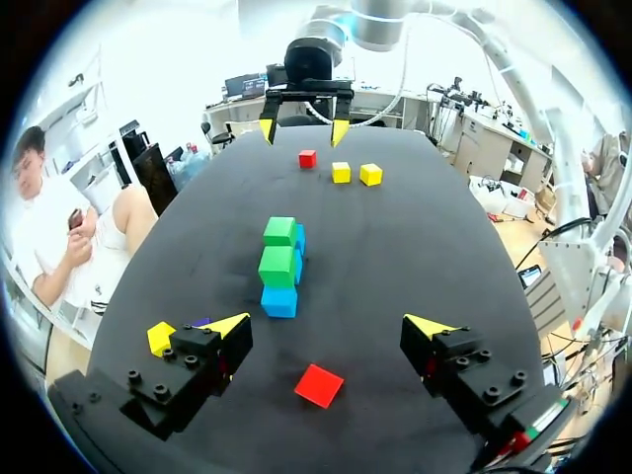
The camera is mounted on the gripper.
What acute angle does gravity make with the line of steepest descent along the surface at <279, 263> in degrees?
89
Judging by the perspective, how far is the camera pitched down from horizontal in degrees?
46
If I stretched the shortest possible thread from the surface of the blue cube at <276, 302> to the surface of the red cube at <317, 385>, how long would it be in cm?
6.0
